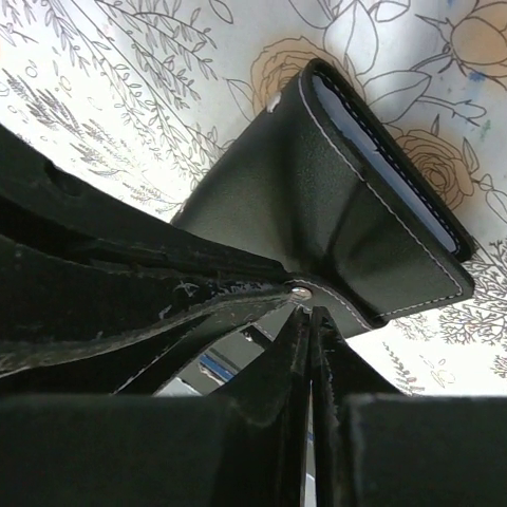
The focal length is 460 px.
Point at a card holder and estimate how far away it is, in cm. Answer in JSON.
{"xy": [314, 195], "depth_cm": 13.5}
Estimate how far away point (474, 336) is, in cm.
15.9
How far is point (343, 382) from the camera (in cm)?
8.4
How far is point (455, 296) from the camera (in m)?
0.14
